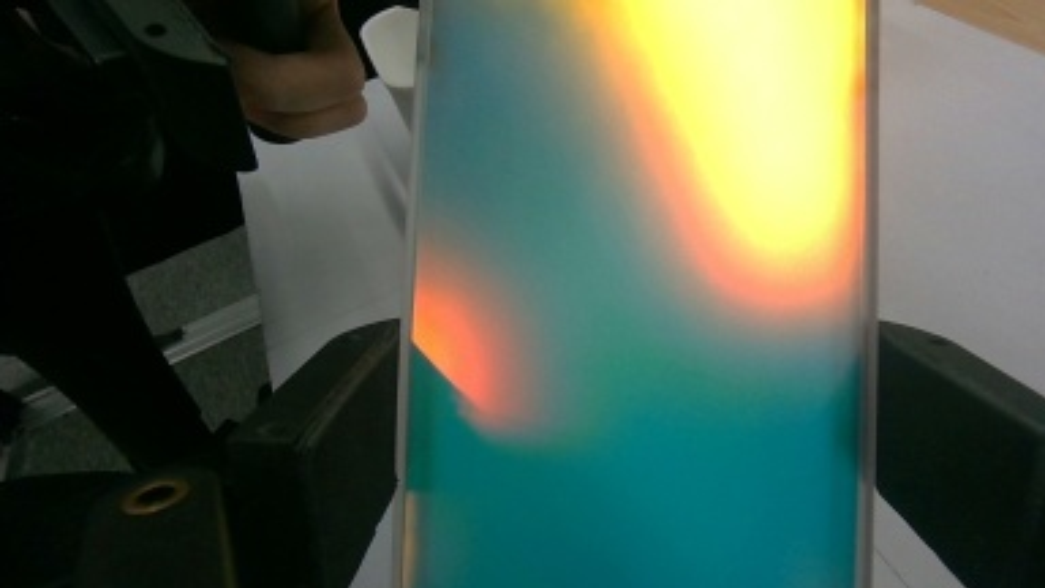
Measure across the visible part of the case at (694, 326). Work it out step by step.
Physical span ≈ 6.6 cm
Endpoints: (406, 326), (874, 326)
Span in the image = 874 - 406 = 468 px
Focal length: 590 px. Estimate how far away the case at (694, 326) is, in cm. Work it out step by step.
Depth = focal length · physical span / span in the image = 590 · 6.6 / 468 = 8.3 cm
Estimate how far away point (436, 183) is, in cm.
8.2
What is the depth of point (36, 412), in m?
1.356
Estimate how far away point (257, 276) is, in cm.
36.7
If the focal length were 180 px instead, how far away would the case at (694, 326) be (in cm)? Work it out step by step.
Depth = focal length · physical span / span in the image = 180 · 6.6 / 468 = 2.5 cm
